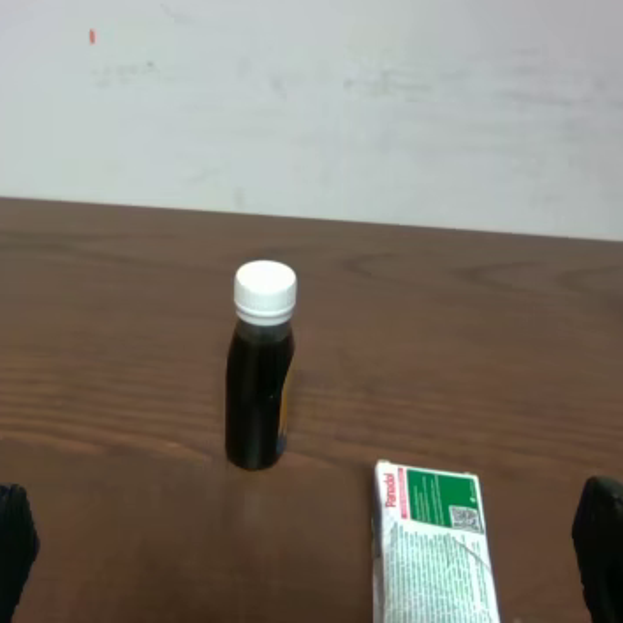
| sideways offset of the white cap from fingertips | 0.012 m to the left. |
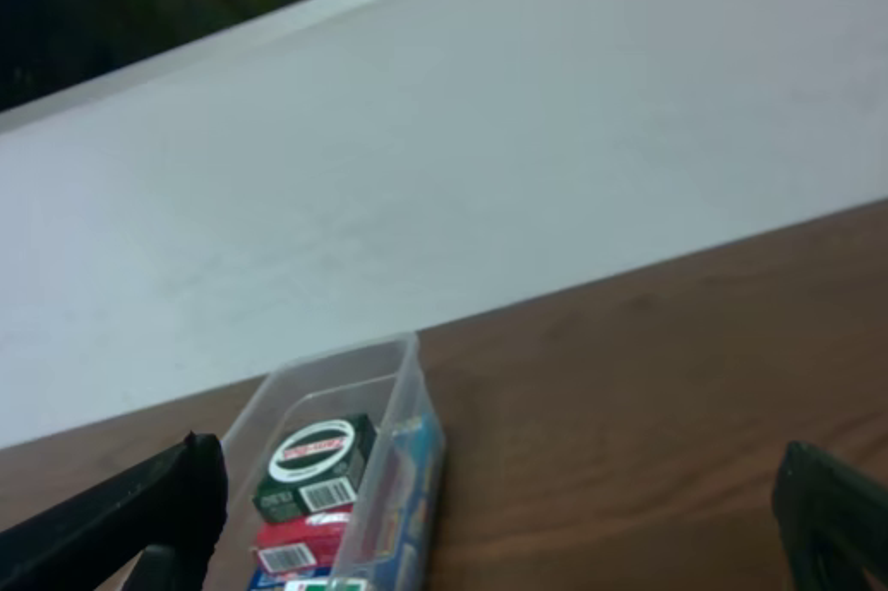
| sideways offset of the red box at pixel (295,545) from fingertips | 0.121 m to the left. |
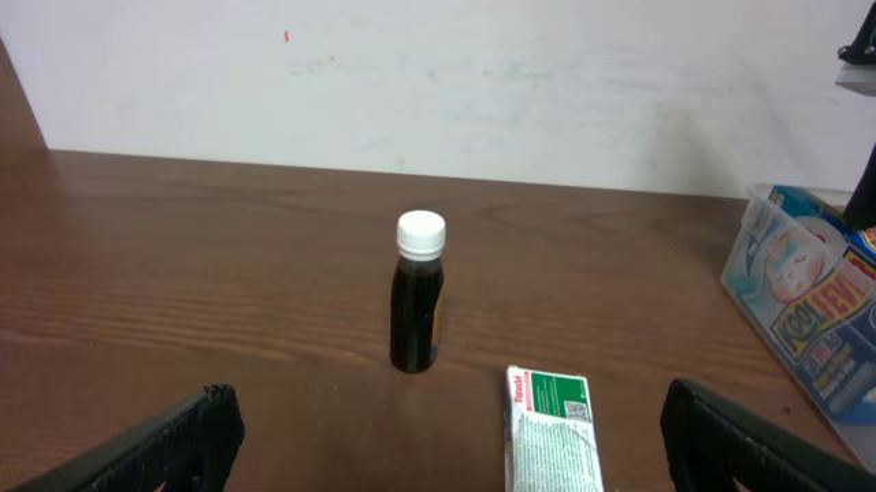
| sideways offset of the white cap from fingertips | 0.012 m to the left. |
